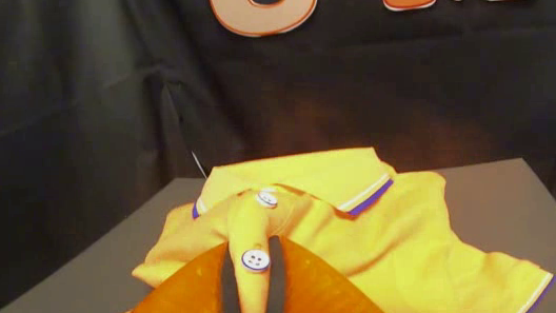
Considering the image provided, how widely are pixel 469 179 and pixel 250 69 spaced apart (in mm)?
629

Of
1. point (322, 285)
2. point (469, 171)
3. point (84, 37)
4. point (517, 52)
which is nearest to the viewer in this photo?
point (322, 285)

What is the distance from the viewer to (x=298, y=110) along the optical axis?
808 millimetres

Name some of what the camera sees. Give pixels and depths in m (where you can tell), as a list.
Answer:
- table (517, 208): 0.221 m
- yellow polo shirt (402, 238)

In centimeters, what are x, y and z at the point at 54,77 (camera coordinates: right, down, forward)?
(-49.5, -17.9, 61.3)

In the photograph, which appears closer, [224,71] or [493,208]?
[493,208]

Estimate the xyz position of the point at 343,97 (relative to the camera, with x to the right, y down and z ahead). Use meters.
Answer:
(0.152, -0.151, 0.757)

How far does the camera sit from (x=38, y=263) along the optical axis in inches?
23.14

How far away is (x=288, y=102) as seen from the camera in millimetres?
805

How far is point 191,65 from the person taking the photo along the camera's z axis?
2.791 feet

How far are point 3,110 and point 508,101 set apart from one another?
3.599ft

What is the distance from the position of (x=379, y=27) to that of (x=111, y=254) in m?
0.679

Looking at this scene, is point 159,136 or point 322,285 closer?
point 322,285

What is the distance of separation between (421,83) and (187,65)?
59.2 centimetres

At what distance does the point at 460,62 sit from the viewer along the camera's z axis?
25.09 inches

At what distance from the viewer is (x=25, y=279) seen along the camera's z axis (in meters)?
0.556

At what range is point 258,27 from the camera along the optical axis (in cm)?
72.6

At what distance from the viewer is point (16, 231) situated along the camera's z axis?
0.548 m
